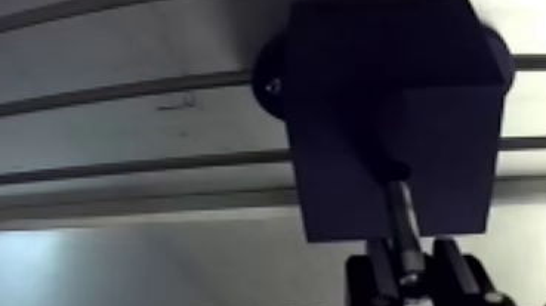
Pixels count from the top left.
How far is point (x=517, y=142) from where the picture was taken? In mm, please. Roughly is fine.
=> Estimated at 278 mm.
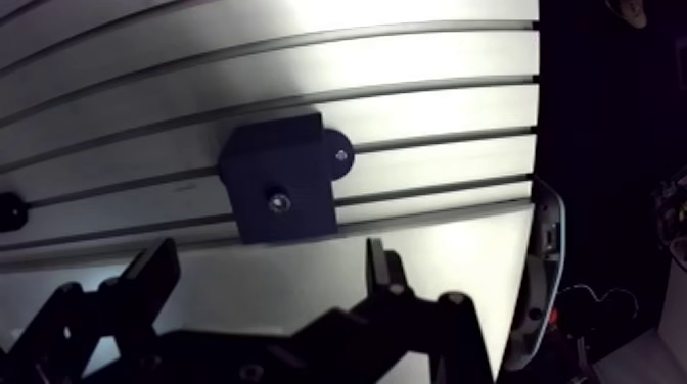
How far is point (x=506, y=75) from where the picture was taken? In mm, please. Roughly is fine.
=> Estimated at 309 mm.
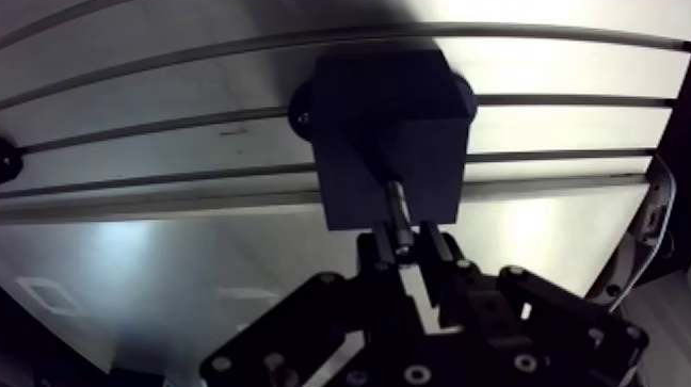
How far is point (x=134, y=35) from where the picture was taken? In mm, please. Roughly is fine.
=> Estimated at 215 mm.
